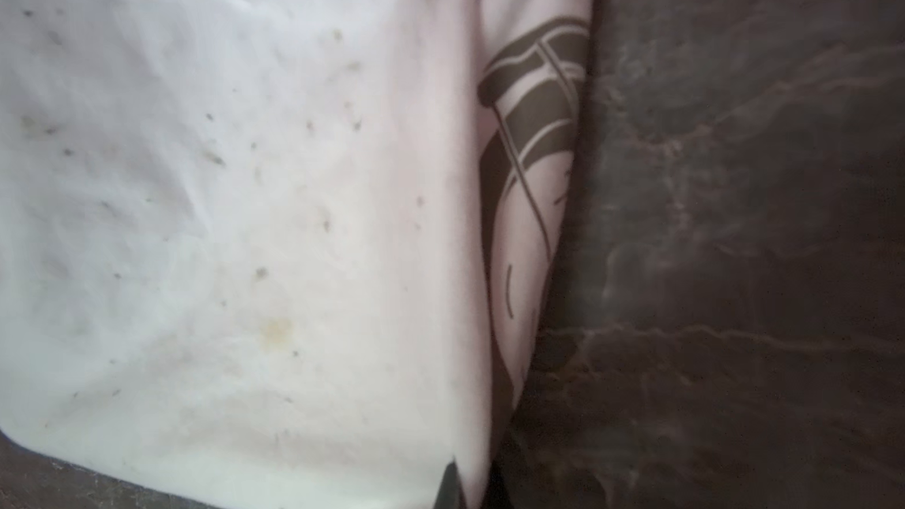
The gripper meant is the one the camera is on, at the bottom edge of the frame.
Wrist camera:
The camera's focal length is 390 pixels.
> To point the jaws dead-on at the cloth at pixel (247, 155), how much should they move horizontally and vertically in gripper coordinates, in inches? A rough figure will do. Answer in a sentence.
Aligning the claw with the cloth at pixel (247, 155) in the gripper's own frame takes 2 inches to the left and 3 inches up.
